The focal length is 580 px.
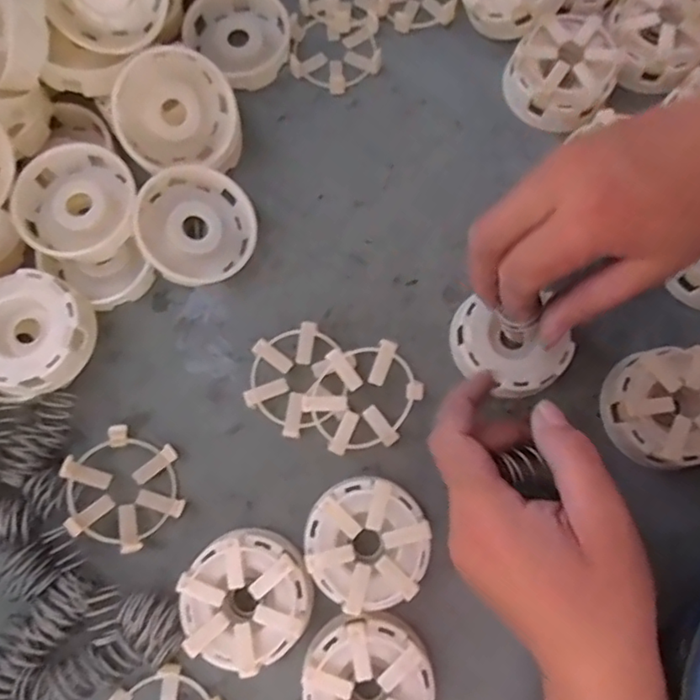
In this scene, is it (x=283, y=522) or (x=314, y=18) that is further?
(x=314, y=18)

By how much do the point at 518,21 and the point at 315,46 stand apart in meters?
0.132

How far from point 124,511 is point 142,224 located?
0.534 ft

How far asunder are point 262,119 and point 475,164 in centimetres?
14.2

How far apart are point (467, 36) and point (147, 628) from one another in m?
0.411

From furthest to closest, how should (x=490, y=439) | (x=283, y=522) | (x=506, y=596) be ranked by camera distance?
(x=283, y=522) → (x=490, y=439) → (x=506, y=596)

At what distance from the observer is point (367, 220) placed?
364 millimetres

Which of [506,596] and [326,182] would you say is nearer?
[506,596]

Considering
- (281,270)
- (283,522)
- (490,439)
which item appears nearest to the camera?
(490,439)

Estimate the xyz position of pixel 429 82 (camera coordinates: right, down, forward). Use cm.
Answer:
(5.3, -17.8, 38.6)

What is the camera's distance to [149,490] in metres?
0.323

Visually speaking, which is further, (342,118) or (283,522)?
(342,118)

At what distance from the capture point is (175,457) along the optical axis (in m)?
0.329

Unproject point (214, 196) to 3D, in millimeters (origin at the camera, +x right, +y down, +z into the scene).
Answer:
(-84, -95, 359)

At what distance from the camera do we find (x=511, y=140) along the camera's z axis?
37.4cm

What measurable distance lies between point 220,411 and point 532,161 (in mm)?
248

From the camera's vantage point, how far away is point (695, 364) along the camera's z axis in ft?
1.027

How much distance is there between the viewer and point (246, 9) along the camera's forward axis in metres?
0.398

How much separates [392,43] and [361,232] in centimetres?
13.5

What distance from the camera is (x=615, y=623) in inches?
9.43

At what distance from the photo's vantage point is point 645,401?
308 millimetres

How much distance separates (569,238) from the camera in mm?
249

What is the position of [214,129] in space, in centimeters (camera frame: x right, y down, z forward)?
(-8.4, -13.7, 36.2)
